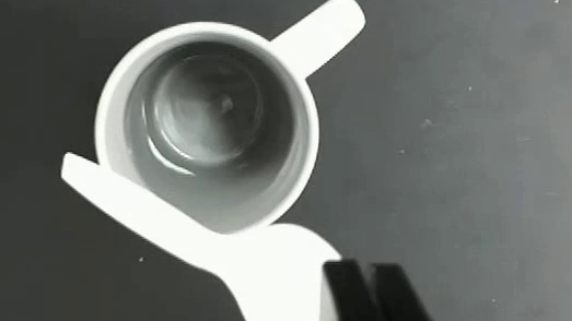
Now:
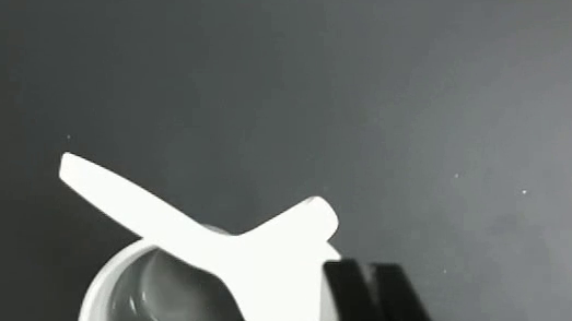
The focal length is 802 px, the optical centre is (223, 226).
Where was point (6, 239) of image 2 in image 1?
[9, 62]
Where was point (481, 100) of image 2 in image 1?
out of view
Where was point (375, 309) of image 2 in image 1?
on the gripper
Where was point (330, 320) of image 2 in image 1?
on the gripper
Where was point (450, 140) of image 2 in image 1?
out of view
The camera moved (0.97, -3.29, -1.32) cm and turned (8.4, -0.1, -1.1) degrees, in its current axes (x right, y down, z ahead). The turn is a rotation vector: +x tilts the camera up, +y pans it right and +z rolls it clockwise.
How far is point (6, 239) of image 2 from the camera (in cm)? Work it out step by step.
Same point in image 1: (9, 62)
Lens distortion: small
Without the rotation = (9, 62) rotated by (-8.4, 0.1, 1.1) degrees = (17, 178)
Parallax in y = 178 - 239 = -61 px
Pixels from centre = 178 - 226 = -48 px
Depth = (focal length · move down - pixels from centre · move ahead) / parallax = (802 · (-3.29) - (-48) · (-1.32)) / (-61) = (-2638.58 - 63.36) / (-61) = -2701.94 / (-61) = 44.3 cm
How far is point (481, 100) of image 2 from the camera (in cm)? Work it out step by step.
Same point in image 1: out of view, so can't triangulate
Depth ≈ 43.4 cm
